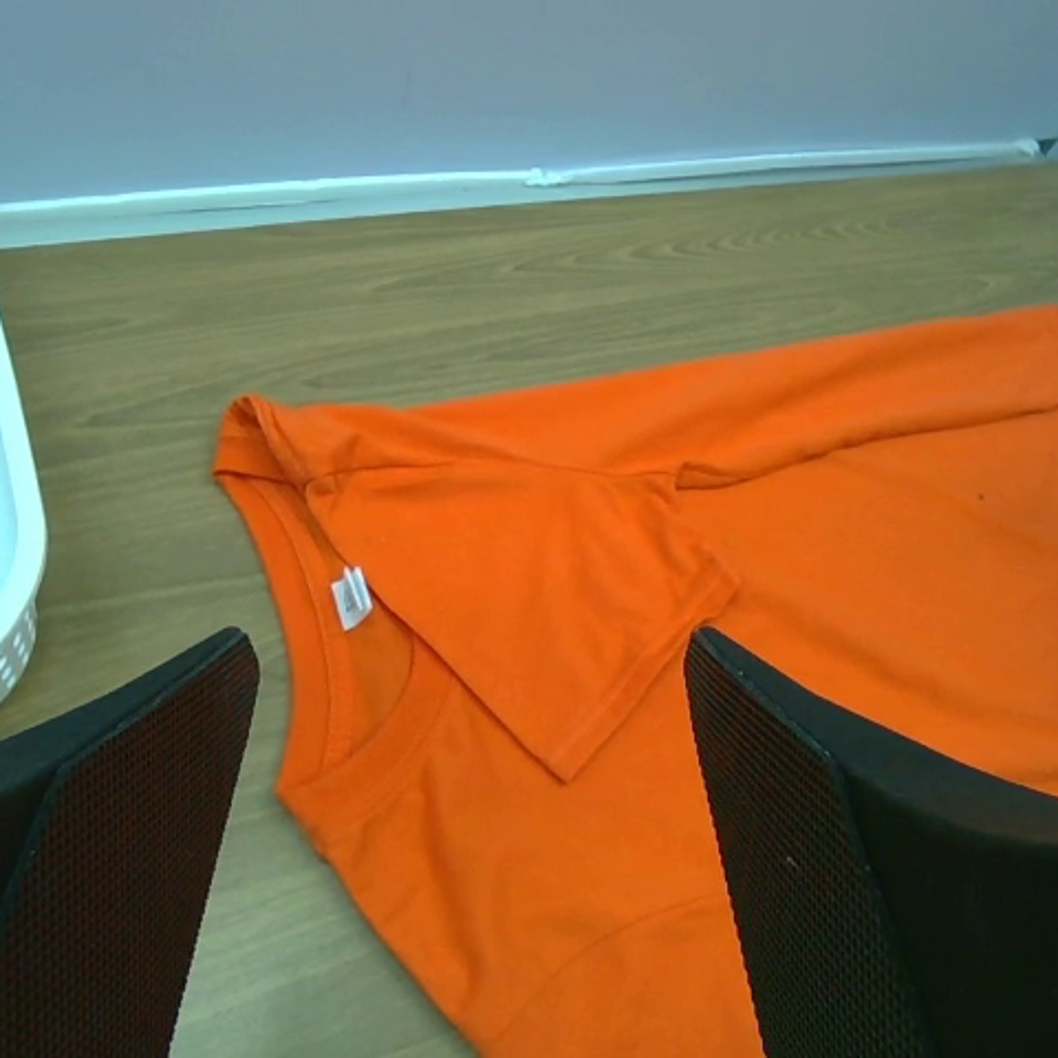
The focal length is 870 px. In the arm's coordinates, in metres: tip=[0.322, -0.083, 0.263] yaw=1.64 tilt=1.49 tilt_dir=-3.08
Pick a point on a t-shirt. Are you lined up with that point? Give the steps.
T-shirt: pixel (519, 574)
Spot straight below the gripper: (389, 921)
Error right in the picture ≈ 0.055 m
Error up in the picture ≈ 0.171 m
Picture right, in the arm's axes = (cos(yaw), sin(yaw)) = (cos(1.64), sin(1.64)) = (-0.069, 0.998)
Picture up, in the arm's axes = (-sin(yaw), cos(yaw)) = (-0.998, -0.069)
Move = error right · picture right + error up · picture up = 0.055 · (-0.069, 0.998) + 0.171 · (-0.998, -0.069) = (-0.174, 0.043) m
New position = tip + move = (0.322, -0.083) + (-0.174, 0.043) = (0.148, -0.040) m
Distance to move = √((-0.174)² + 0.043²) = 0.179 m
Lined up (within 0.02 m)? 0.179 ≥ 0.02, so no
